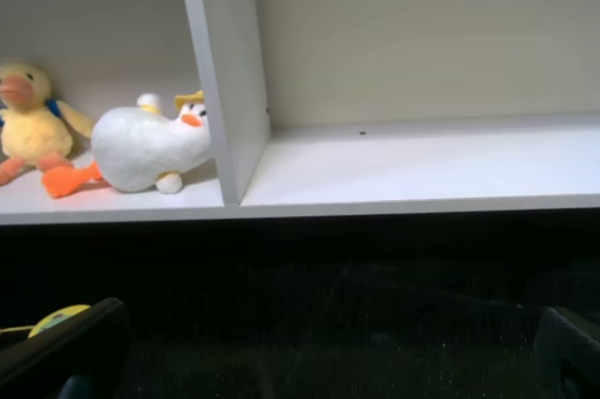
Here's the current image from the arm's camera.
From the camera's view, would pushing the white goose plush @ (145, 148) on its left side make it slide toward the yellow duck plush @ (18, 124)?
no
Sorting detections by x ascending, would the white goose plush @ (145, 148) come after or before an object sitting exactly at the image centre?
before
